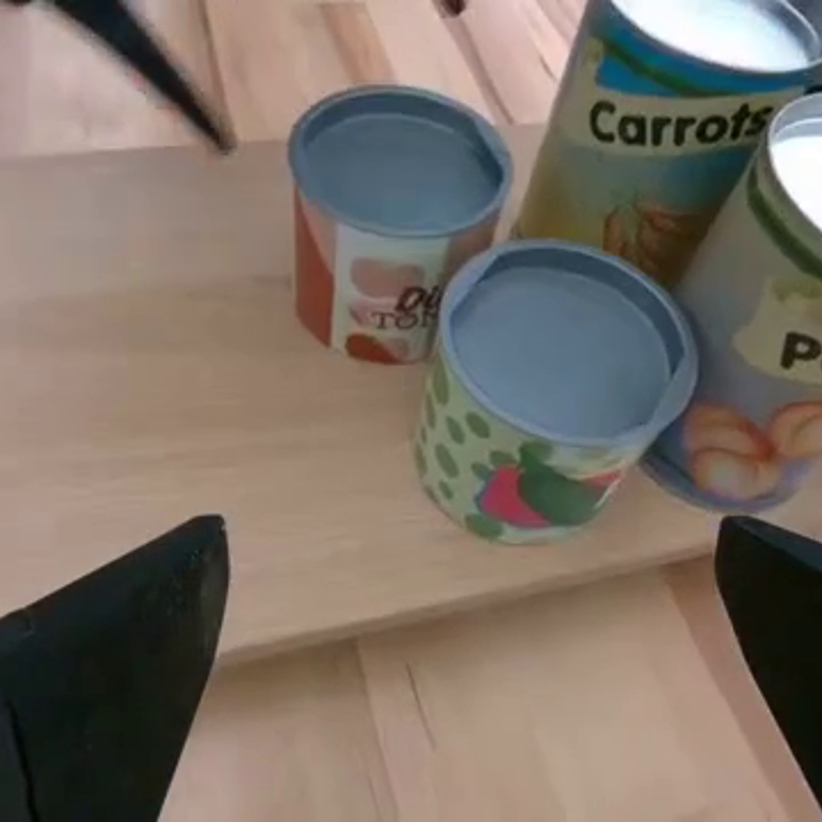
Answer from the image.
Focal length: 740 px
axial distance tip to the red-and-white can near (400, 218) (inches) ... 4.6
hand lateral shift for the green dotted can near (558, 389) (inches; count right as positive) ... 0.9
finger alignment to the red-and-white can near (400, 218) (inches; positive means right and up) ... (-0.6, 1.4)
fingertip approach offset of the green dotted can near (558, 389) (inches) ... 2.8
